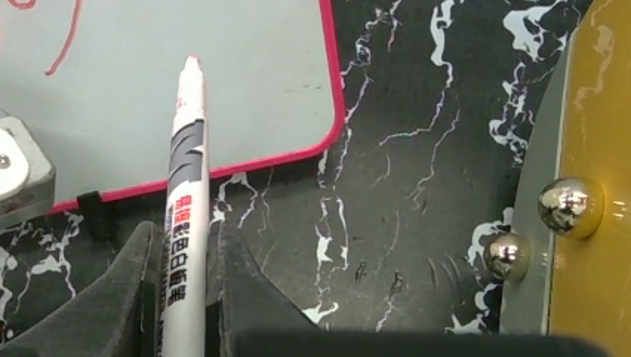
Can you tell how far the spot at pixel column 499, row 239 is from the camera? 12.6 in
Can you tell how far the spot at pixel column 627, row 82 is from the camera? 9.5 in
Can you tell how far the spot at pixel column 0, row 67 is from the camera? 12.3 in
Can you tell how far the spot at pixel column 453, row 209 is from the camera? 15.4 in
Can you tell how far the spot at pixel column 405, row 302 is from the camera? 14.6 in
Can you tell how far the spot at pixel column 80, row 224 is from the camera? 15.1 in
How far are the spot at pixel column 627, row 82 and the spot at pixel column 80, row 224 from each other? 11.7 in
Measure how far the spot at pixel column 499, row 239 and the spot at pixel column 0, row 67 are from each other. 10.3 in
